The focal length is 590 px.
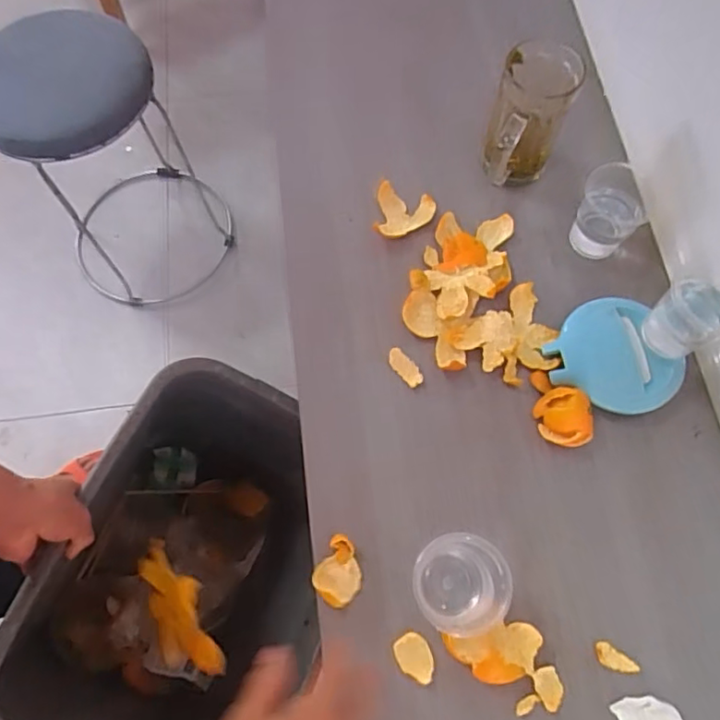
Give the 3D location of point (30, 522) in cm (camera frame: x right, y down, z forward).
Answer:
(-27.1, 13.4, 48.6)

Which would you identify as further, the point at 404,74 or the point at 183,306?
the point at 183,306

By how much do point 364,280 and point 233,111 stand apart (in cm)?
99.1

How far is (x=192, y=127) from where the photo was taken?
4.983 feet

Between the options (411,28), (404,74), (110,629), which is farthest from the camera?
(404,74)

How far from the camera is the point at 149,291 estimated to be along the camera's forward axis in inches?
50.61

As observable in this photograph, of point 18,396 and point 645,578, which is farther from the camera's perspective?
point 18,396

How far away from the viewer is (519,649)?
0.50m

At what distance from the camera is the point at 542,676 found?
0.49 m

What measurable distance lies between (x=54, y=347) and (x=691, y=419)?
1.16 m

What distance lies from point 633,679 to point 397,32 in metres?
0.98

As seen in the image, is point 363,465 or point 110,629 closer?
point 363,465

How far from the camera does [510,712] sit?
491mm

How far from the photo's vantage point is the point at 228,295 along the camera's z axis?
4.211ft

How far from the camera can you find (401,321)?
0.61 meters

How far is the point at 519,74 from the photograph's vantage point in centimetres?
57.8

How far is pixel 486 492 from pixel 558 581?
99mm

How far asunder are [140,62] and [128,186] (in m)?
0.49

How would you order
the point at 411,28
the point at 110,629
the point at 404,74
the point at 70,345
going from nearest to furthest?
1. the point at 110,629
2. the point at 411,28
3. the point at 404,74
4. the point at 70,345

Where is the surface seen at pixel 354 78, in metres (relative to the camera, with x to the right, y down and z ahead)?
(-0.012, -0.551, 1.157)

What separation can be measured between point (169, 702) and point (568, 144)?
0.94 meters

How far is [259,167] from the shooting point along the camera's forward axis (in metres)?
1.45

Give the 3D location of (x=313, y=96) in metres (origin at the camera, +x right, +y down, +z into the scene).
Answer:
(-0.099, -0.560, 1.259)
